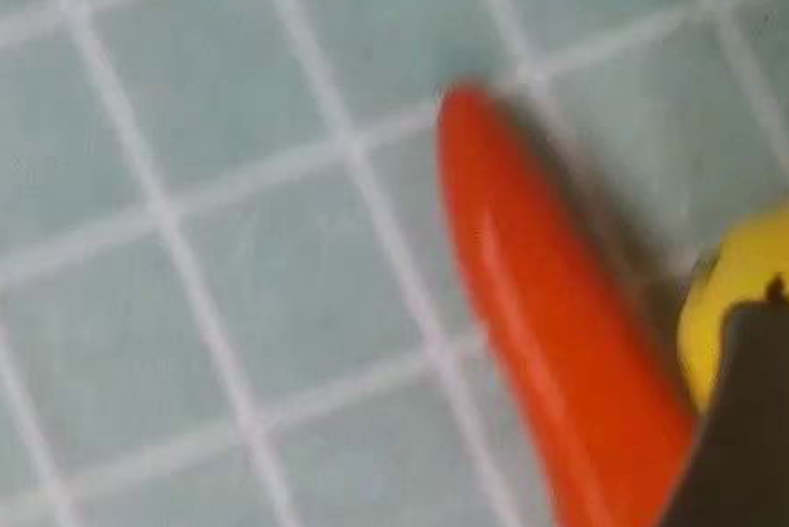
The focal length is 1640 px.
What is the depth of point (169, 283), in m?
0.328
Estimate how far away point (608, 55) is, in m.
0.329
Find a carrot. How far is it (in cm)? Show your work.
Pixel: (603, 406)
Opposite edges: (499, 364), (634, 316)
Size in pixels = √((634 - 499)² + (364 - 316)²) = 143 px
Actual size ≈ 2.6 cm
Depth = focal length · actual size / size in pixels = 1640 · 2.6 / 143 = 29.8 cm
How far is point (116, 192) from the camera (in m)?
0.330
